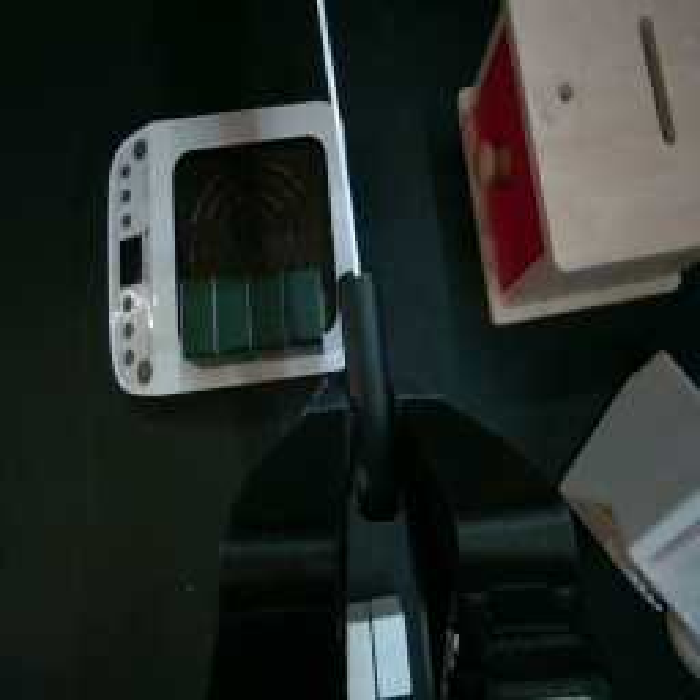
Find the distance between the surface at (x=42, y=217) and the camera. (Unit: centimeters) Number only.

32.1

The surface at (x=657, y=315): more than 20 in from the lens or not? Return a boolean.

False

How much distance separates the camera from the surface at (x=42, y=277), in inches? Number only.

12.4

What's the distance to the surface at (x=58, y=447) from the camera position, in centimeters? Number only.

29.8

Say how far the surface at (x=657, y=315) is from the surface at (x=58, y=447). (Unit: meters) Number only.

0.449

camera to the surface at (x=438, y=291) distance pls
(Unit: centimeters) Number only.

32.5

